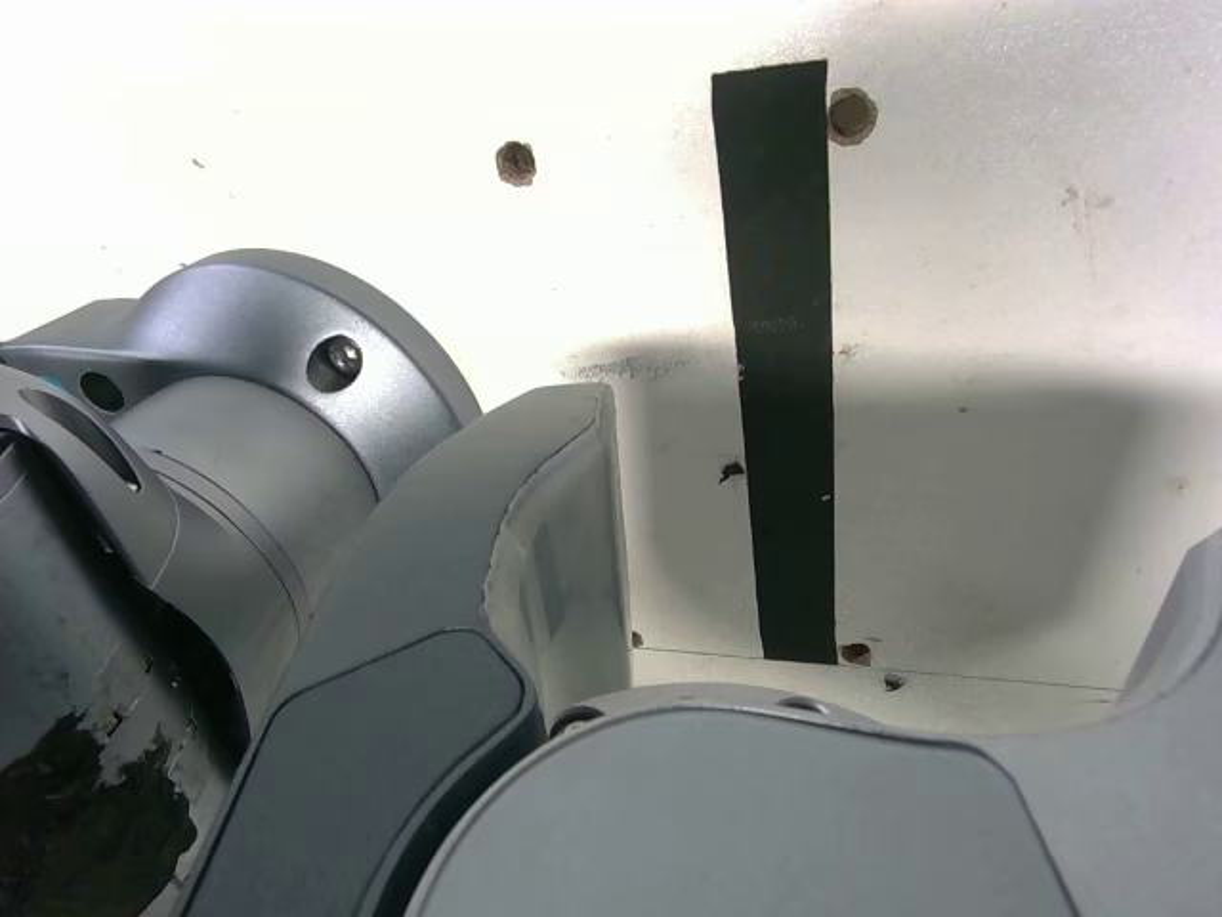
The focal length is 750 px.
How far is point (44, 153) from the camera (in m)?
0.18
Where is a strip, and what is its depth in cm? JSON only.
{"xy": [778, 365], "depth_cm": 16.0}
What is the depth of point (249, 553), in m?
0.14
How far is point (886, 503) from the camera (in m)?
0.17
